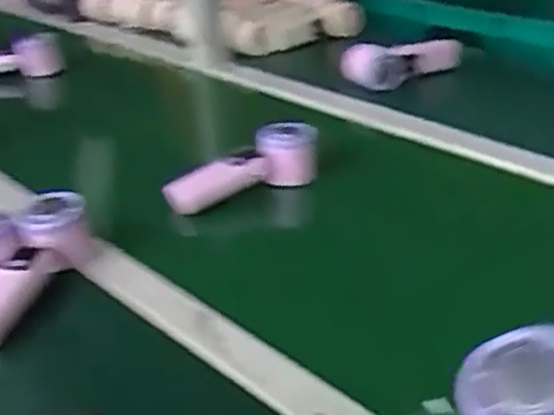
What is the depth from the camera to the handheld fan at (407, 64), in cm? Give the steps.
Edges: (339, 66), (461, 60)
Actual size across the line of sight: about 17.9 cm
Size in the image = sqrt((461 - 339)^2 + (66 - 60)^2) = 122 px
Focal length: about 730 px
Depth = focal length * actual size / size in the image = 730 * 17.9 / 122 = 107.1 cm
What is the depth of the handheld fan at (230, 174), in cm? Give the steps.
Edges: (162, 187), (317, 147)
Actual size across the line of sight: about 17.9 cm
Size in the image = sqrt((317 - 162)^2 + (187 - 147)^2) = 160 px
Depth = focal length * actual size / size in the image = 730 * 17.9 / 160 = 81.7 cm
